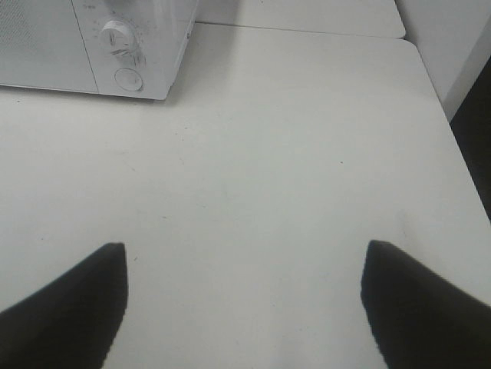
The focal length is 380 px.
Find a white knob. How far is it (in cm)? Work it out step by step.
Location: (116, 36)
Edges: (102, 45), (131, 30)
Size in pixels = √((131 − 102)² + (45 − 30)²) = 33 px
Real size ≈ 3.8 cm
Depth = focal length × real size / size in pixels = 380 × 3.8 / 33 = 43.8 cm
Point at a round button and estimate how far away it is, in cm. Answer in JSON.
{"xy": [130, 81], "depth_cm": 50.4}
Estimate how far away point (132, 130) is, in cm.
50.8
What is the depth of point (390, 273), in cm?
10.3
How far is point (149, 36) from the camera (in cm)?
45.3
